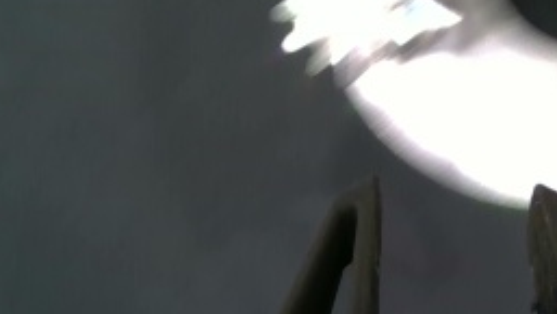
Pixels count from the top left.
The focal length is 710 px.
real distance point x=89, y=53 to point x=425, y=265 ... 4.9 inches
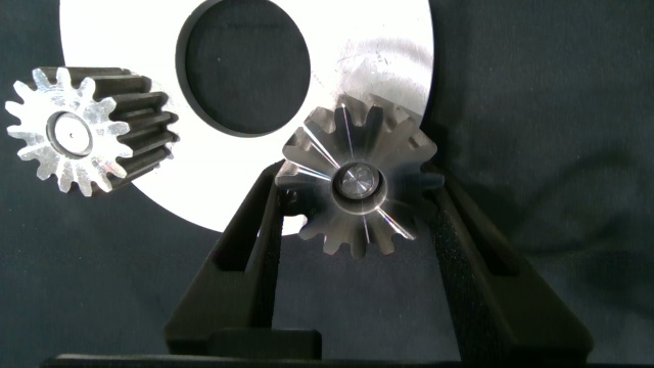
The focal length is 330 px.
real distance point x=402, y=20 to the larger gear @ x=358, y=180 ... 2.3 inches
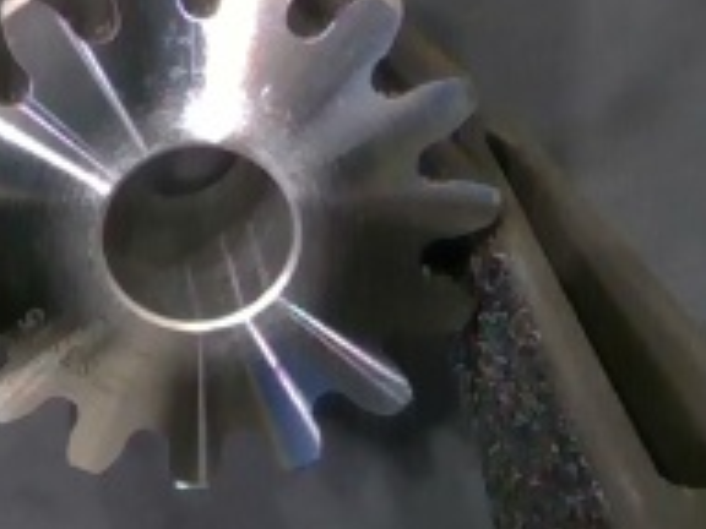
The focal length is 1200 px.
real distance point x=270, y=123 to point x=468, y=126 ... 1.1 inches
